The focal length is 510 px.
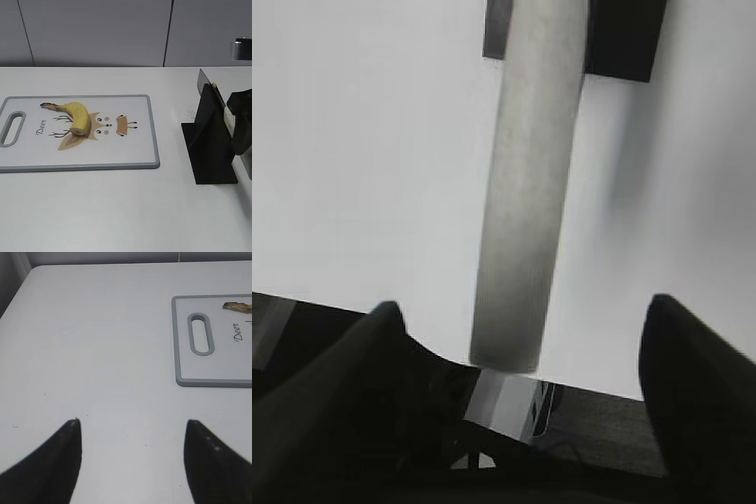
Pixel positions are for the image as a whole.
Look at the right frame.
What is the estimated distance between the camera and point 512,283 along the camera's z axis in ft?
0.41

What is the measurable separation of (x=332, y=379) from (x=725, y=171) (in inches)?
8.57

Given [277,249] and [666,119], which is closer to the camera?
[666,119]

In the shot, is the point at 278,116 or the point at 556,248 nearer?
the point at 556,248

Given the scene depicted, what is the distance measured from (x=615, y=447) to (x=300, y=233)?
121.8 centimetres

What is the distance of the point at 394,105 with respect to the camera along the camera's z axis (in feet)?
0.85

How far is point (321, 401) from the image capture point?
80 millimetres

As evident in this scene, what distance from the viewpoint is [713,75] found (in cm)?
22.7

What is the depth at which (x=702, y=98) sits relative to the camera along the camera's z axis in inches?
9.14

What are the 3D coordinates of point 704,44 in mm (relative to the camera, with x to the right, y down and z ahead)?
(89, -92, 222)

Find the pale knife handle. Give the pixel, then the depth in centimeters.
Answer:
(524, 189), 11.6 centimeters

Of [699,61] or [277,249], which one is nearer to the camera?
[699,61]

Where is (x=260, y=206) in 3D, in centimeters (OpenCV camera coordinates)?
(-13.8, -2.6, 30.0)

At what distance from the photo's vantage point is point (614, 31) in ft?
0.72

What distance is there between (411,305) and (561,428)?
1.11 meters

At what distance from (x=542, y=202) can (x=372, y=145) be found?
17.6cm

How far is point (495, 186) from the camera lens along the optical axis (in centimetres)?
11.9

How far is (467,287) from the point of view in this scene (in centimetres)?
30.2
